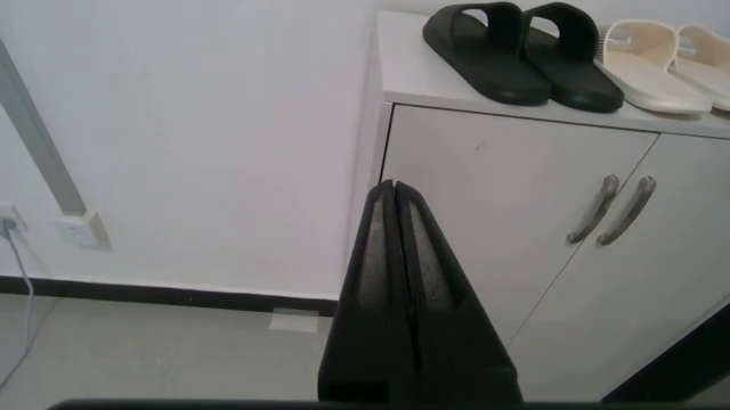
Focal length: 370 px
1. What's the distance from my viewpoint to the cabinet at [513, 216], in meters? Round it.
About 0.35m
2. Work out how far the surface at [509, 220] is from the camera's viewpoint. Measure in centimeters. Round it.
About 35cm
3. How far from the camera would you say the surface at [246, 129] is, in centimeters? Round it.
About 56cm
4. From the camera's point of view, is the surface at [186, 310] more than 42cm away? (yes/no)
Yes
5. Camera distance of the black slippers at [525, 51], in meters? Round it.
About 0.33m
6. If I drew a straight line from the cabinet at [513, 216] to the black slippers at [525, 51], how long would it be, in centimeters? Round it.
About 15cm
